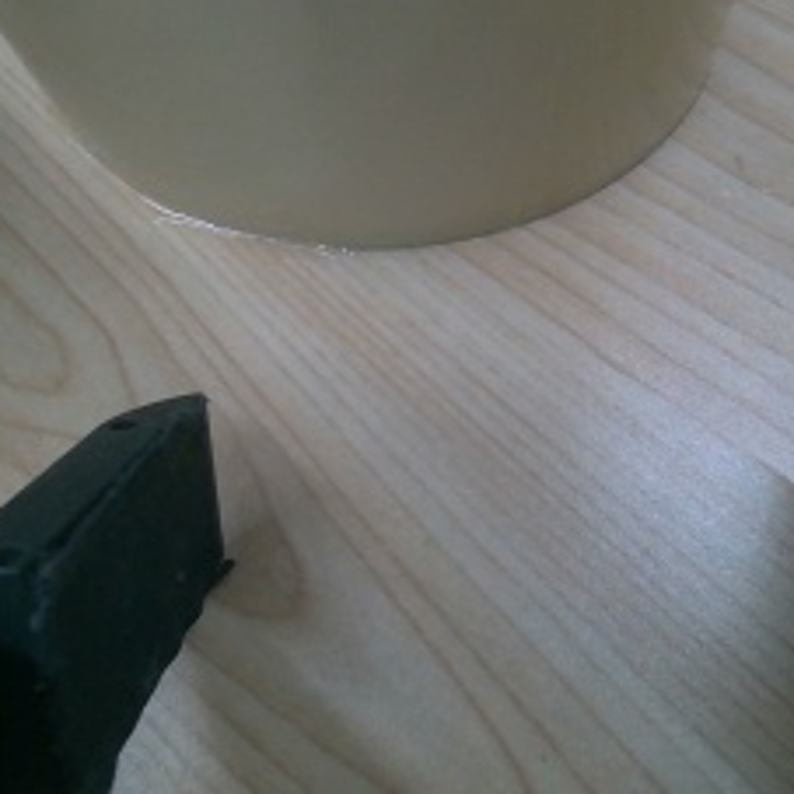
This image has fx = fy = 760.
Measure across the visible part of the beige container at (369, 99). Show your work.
Actual size ≈ 10.4 cm
Opposite edges: (54, 99), (690, 99)
Size in the image = 690 - 54 = 636 px
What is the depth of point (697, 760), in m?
0.088
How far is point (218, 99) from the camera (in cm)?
9.8
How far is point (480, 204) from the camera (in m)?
0.118
